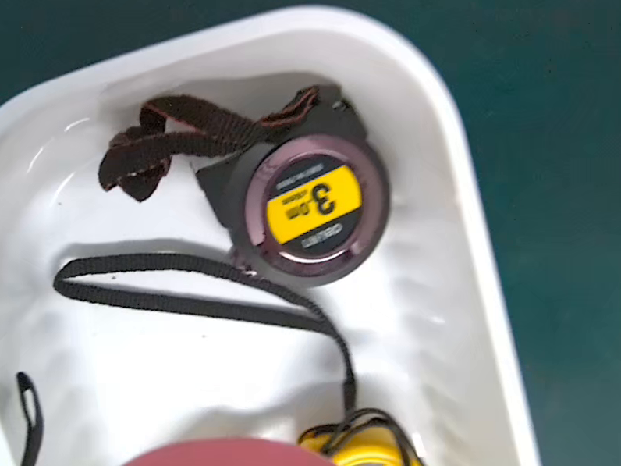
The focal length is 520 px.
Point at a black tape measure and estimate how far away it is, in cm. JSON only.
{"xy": [299, 195], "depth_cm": 18.5}
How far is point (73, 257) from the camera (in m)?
0.214
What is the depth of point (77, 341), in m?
0.216
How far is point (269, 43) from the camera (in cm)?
15.9
